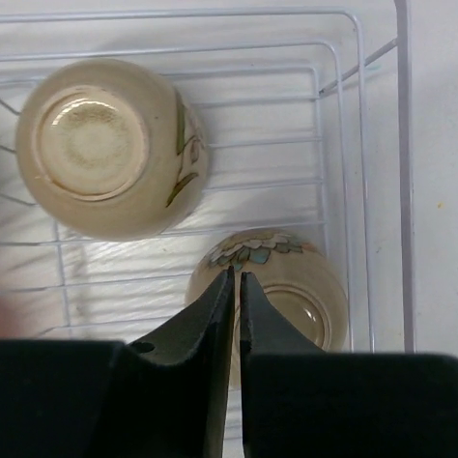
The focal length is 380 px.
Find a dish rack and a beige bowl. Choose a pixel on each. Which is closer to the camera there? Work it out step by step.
Dish rack: pixel (278, 97), depth ≈ 28.1 cm
Beige bowl: pixel (111, 149), depth ≈ 19.5 cm
Compare the depths: 19.5 < 28.1
Answer: beige bowl
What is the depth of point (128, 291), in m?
0.290
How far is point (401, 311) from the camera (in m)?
0.310
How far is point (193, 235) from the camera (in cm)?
28.2
